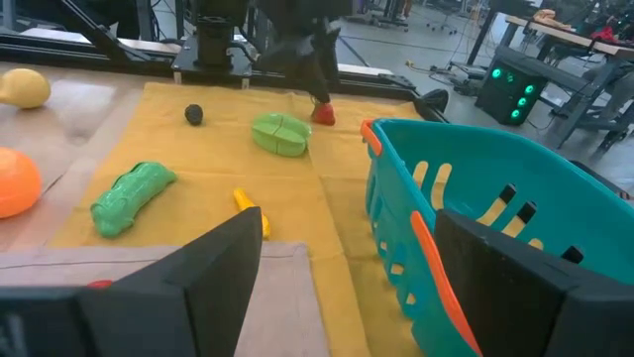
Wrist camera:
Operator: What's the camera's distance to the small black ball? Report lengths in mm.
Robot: 405 millimetres.
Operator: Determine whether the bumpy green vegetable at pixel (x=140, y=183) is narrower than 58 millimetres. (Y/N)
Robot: Y.
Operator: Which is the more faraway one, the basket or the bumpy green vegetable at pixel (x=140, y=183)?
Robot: The basket.
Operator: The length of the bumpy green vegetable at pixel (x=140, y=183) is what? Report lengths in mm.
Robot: 79 millimetres.
